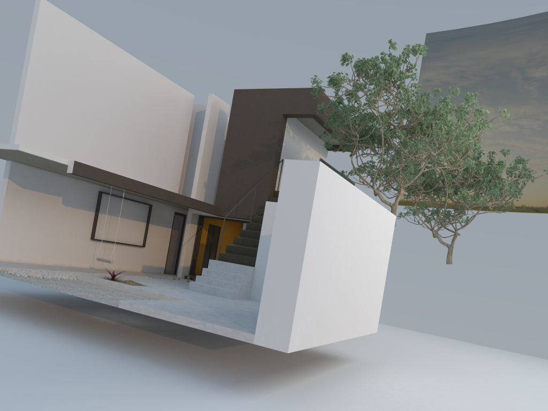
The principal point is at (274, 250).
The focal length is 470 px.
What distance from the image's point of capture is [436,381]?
345 inches

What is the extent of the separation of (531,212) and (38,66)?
18.8 meters

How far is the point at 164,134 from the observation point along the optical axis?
14.2 m

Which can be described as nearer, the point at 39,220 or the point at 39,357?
the point at 39,357

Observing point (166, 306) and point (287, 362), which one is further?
point (287, 362)

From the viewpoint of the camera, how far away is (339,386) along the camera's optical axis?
7.17m

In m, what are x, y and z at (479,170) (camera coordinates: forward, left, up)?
(14.95, -6.51, 2.52)

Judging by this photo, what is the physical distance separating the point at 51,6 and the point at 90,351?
8151 millimetres

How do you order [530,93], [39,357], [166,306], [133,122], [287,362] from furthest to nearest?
[530,93] → [133,122] → [287,362] → [166,306] → [39,357]

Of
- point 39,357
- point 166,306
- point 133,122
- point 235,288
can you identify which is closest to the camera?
point 39,357

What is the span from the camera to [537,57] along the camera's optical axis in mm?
20602

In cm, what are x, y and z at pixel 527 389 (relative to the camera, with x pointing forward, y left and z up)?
(951, -510, -281)

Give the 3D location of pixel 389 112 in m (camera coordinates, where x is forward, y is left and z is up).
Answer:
(10.84, -2.66, 3.15)

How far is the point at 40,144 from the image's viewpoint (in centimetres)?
1072

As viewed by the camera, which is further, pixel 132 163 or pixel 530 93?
pixel 530 93

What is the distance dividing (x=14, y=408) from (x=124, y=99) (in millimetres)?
10158

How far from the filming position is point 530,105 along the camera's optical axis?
67.4ft

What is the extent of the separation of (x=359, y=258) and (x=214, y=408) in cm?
362

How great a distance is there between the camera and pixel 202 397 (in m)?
5.52

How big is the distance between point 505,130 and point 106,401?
21.4 m

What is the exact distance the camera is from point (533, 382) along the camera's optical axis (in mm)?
10558

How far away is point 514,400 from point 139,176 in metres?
10.7

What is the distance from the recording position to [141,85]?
517 inches
